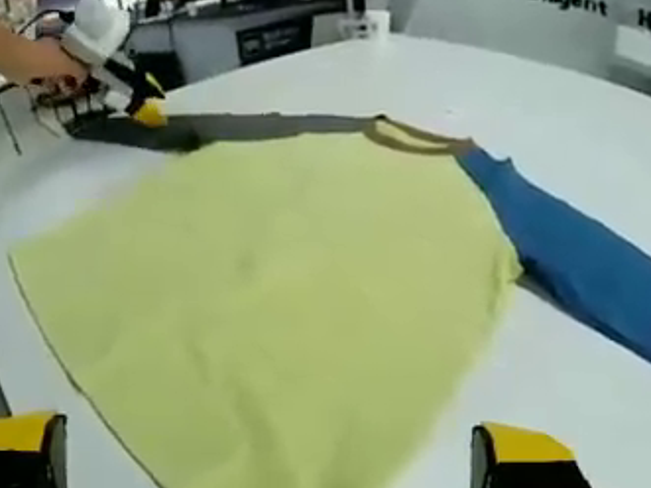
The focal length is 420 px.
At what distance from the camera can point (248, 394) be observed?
0.204 meters

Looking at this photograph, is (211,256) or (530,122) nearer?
(211,256)

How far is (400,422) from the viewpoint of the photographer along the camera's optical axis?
0.629 ft

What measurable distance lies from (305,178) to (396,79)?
39.8cm

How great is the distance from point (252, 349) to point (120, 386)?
79mm

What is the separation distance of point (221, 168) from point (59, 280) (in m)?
0.200

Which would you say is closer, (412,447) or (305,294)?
(412,447)

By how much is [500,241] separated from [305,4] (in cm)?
247.8

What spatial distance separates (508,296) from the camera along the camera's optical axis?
0.260 metres

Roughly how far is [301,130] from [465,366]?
1.152 feet

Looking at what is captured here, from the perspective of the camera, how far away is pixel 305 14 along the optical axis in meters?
2.298

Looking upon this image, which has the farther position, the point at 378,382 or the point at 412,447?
the point at 378,382

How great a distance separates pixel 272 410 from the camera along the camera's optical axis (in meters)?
0.197

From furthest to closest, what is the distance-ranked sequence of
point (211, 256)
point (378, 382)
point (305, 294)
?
point (211, 256)
point (305, 294)
point (378, 382)

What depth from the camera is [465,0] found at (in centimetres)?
222.4

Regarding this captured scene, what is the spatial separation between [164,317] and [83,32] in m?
0.355

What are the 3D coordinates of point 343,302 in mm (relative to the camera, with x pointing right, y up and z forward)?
(12, -36, 259)

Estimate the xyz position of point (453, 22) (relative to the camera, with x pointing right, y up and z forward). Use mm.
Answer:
(878, 1399, 2335)

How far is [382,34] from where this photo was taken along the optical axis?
102.0cm

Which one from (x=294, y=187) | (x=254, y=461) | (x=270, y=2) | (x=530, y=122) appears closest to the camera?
(x=254, y=461)

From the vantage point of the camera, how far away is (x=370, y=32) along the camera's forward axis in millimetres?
1031

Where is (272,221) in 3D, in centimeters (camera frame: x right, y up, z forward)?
(-4.2, 1.8, 33.0)

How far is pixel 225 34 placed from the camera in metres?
2.082
